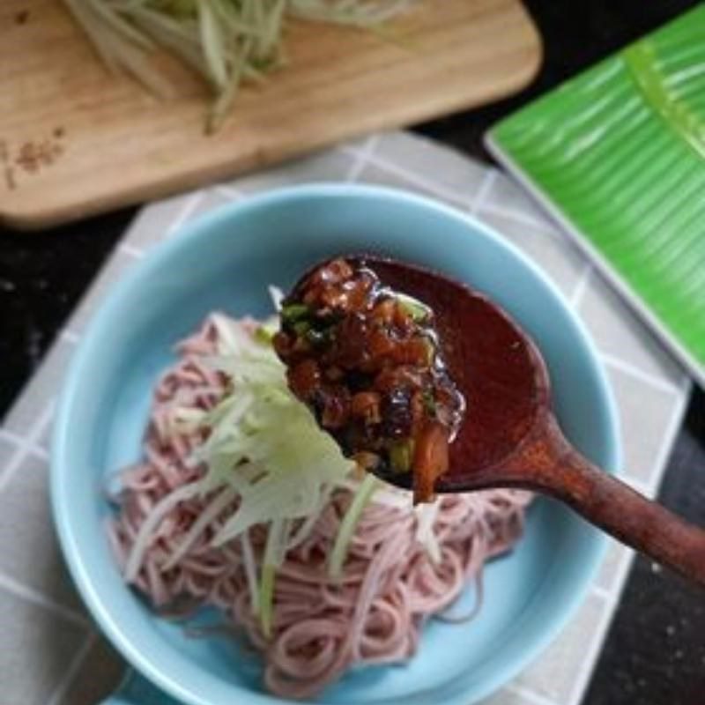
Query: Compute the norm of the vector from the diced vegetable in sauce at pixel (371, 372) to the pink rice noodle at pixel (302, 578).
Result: Roughly 10.1 centimeters in a straight line.
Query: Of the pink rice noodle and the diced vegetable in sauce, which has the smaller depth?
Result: The diced vegetable in sauce is closer to the camera.
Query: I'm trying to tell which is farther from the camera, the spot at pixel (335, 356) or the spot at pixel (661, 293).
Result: The spot at pixel (661, 293) is deeper.
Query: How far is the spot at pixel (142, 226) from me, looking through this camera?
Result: The depth is 63.1 centimeters.
